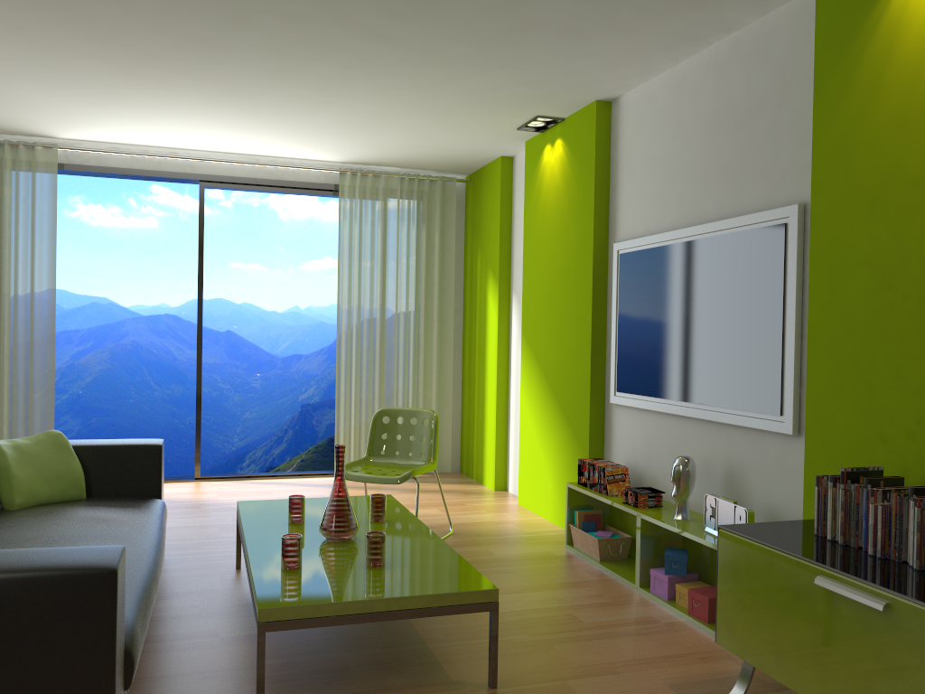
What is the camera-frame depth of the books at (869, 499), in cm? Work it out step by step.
Edges: (873, 472), (873, 554)
Actual size across the line of sight ≈ 25.7 cm
Size in pixels = 554 - 472 = 82 px
Focal length ≈ 800 px
Depth = focal length · actual size / size in pixels = 800 · 25.7 / 82 = 250.7 cm
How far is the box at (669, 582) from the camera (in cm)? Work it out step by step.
Edges: (650, 579), (697, 579)
Actual size across the line of sight ≈ 22.1 cm
Size in pixels = 697 - 650 = 47 px
Depth = focal length · actual size / size in pixels = 800 · 22.1 / 47 = 376.2 cm
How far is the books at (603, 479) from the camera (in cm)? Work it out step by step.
Edges: (577, 470), (629, 483)
Actual size across the line of sight ≈ 29.8 cm
Size in pixels = √((629 - 577)² + (483 - 470)²) = 54 px
Depth = focal length · actual size / size in pixels = 800 · 29.8 / 54 = 441.5 cm
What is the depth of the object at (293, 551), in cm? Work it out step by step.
Edges: (291, 533), (291, 570)
Actual size across the line of sight ≈ 13.9 cm
Size in pixels = 570 - 533 = 37 px
Depth = focal length · actual size / size in pixels = 800 · 13.9 / 37 = 300.5 cm
